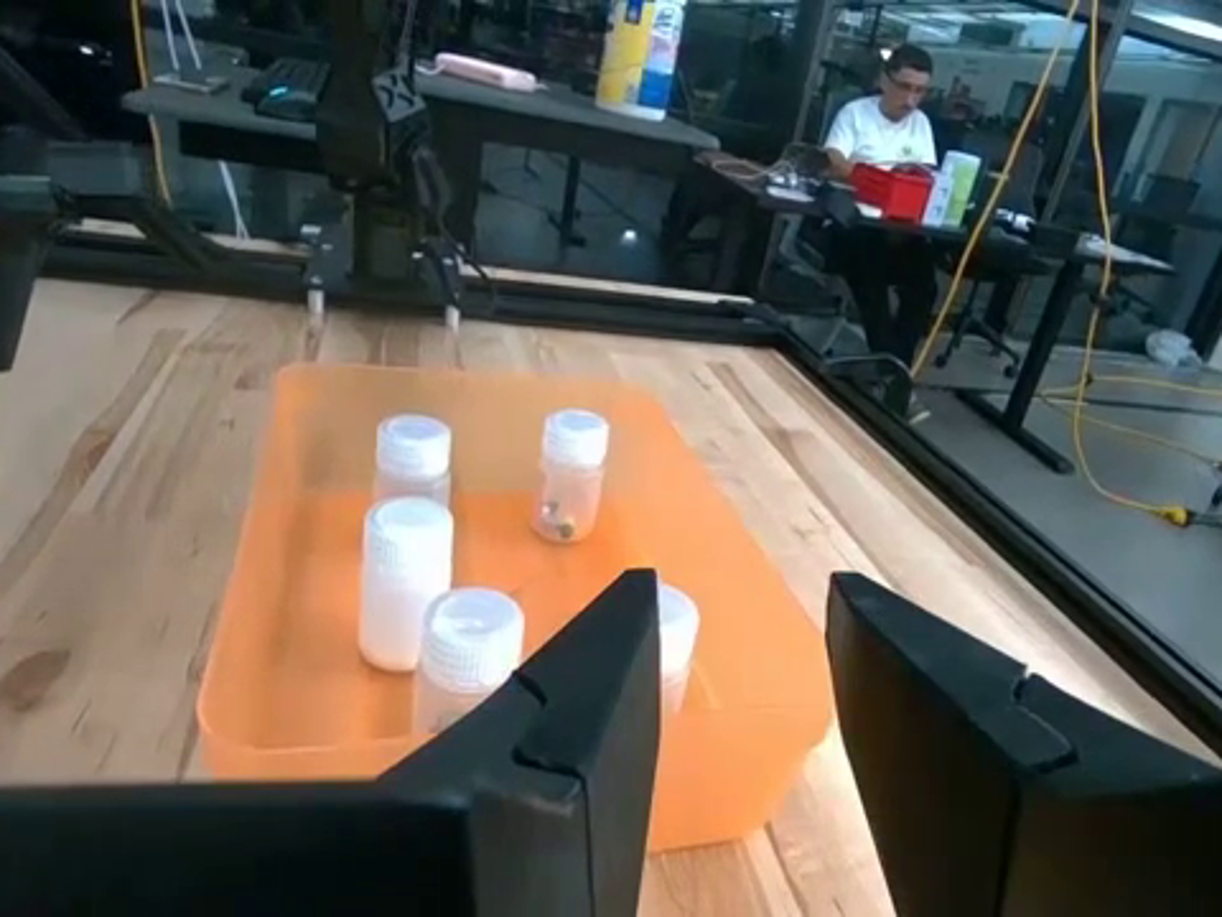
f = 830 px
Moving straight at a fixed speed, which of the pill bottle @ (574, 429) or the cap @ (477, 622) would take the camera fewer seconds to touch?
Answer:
the cap
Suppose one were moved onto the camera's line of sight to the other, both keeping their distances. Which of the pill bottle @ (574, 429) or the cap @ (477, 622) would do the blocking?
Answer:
the cap
